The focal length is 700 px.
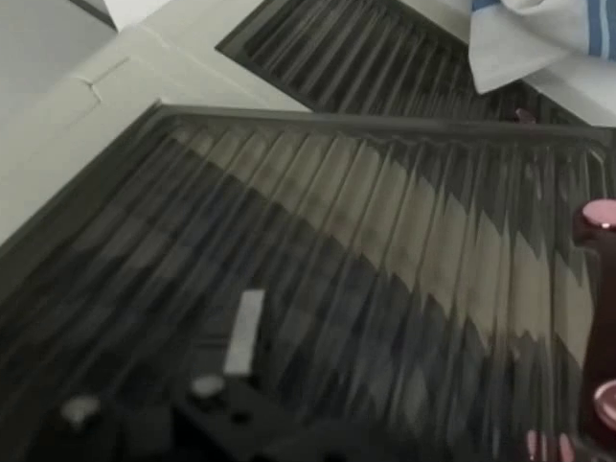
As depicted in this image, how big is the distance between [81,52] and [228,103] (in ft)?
1.846

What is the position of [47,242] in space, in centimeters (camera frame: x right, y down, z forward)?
(-8.8, 0.4, 24.1)

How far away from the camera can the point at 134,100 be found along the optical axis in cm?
31.5

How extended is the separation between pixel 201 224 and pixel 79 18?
704 millimetres

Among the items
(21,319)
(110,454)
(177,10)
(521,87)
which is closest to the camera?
(110,454)

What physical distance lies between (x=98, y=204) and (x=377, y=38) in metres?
0.276

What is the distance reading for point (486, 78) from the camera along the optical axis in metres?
0.487

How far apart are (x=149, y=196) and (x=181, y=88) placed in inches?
3.24

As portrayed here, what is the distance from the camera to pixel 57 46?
2.715 ft

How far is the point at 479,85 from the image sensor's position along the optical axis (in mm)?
489

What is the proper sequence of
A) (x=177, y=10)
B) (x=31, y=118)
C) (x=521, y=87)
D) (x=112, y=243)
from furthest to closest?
(x=521, y=87)
(x=177, y=10)
(x=31, y=118)
(x=112, y=243)

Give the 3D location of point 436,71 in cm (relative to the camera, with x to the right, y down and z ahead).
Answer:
(8.8, -10.9, 48.0)

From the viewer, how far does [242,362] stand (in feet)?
0.410

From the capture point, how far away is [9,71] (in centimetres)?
77.2

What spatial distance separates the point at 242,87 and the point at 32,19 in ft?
1.912

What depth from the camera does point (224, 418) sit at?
108 mm

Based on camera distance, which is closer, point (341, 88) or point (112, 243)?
point (112, 243)

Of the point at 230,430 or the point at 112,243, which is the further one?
the point at 112,243

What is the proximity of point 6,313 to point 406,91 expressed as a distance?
0.972 ft

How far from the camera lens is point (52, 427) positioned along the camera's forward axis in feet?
0.344

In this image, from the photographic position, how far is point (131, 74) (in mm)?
327

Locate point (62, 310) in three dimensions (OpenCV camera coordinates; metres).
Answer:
(-0.076, 0.025, 0.221)

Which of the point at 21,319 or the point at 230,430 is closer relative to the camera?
the point at 230,430
